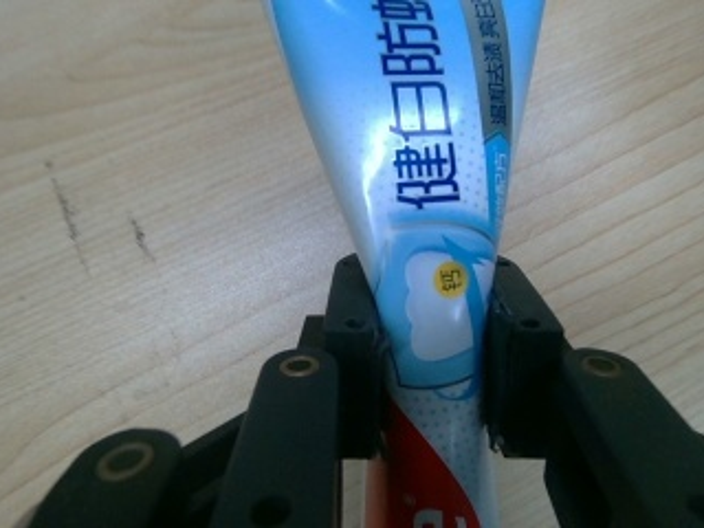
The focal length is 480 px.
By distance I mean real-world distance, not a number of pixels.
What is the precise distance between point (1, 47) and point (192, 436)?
0.153 metres

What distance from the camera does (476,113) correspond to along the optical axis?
7.6cm

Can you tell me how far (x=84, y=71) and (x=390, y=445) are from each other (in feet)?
0.545

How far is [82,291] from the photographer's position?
0.538 ft

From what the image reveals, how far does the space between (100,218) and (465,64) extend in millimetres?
139

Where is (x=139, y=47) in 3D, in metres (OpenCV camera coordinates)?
(-0.074, -0.076, 0.170)

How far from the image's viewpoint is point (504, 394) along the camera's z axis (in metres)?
0.078

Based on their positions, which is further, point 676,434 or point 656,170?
point 656,170

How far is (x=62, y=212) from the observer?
0.167 metres

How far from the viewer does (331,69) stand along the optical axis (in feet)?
0.247

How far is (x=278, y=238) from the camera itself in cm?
15.9

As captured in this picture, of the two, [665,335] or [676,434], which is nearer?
[676,434]

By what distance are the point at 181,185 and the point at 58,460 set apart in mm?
98

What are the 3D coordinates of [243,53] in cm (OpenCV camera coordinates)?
(-3.7, -7.3, 16.7)

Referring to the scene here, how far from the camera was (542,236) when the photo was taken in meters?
0.151

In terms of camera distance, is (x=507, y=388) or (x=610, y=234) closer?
(x=507, y=388)

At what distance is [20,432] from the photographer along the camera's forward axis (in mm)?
161
